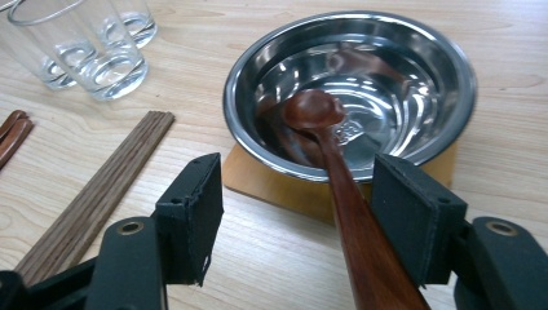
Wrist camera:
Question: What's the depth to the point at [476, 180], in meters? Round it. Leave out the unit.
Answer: 0.16

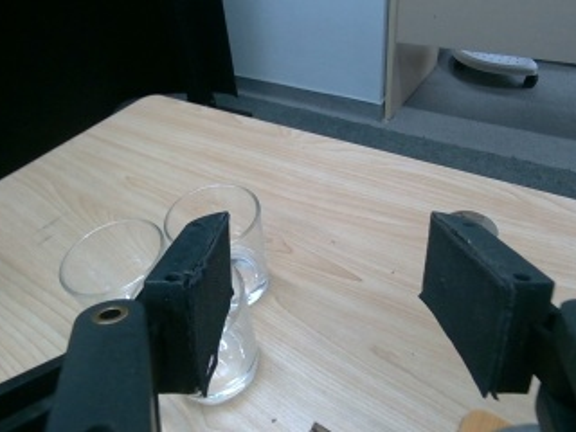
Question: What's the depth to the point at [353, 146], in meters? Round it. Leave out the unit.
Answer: 0.49

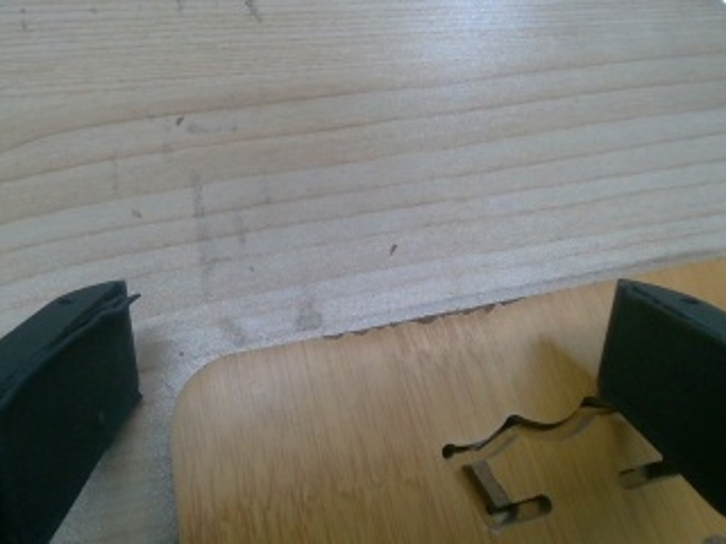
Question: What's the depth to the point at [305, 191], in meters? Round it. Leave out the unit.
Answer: 0.12

